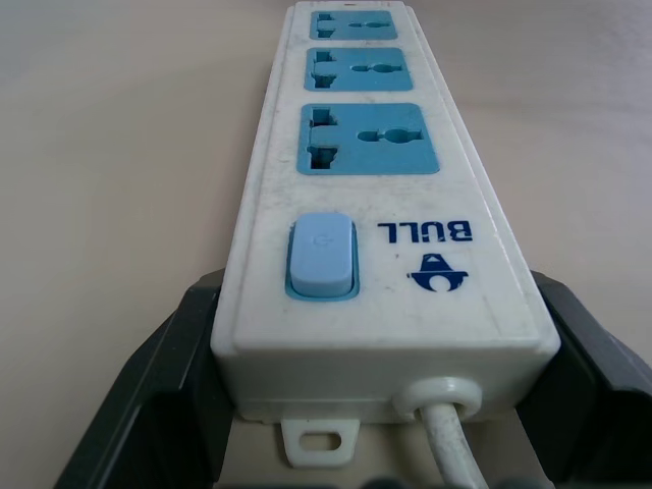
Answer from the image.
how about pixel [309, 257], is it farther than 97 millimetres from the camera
no
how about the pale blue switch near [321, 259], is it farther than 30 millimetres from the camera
yes
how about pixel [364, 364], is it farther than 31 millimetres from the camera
yes
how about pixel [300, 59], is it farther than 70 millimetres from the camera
yes
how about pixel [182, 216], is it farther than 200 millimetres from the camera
no
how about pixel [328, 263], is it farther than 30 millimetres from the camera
yes
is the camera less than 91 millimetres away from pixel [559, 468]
yes
